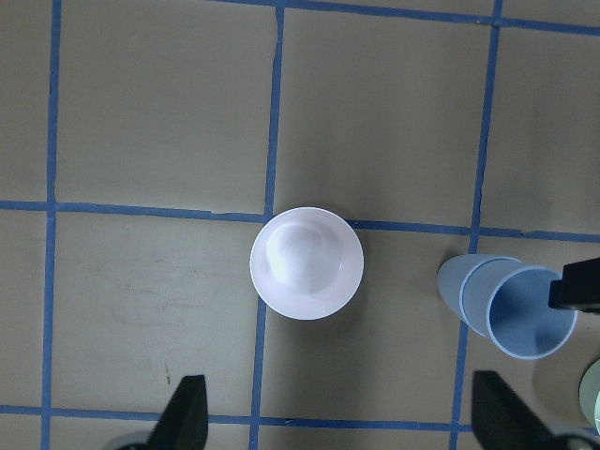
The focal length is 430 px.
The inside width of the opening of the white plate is 4 inches.
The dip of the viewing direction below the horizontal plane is 85°.
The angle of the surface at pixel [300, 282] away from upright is 89°.
